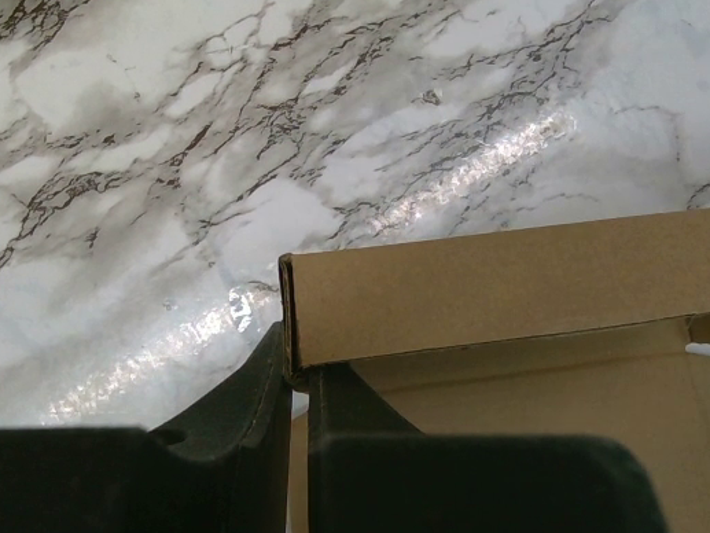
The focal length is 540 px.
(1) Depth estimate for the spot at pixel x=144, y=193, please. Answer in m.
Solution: 0.190m
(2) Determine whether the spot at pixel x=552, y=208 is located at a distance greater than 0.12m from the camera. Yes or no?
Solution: yes
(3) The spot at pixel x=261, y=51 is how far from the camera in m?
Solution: 0.196m
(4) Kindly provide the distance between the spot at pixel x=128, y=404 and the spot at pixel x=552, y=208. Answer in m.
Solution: 0.165m
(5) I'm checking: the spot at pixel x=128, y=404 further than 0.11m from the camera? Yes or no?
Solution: yes
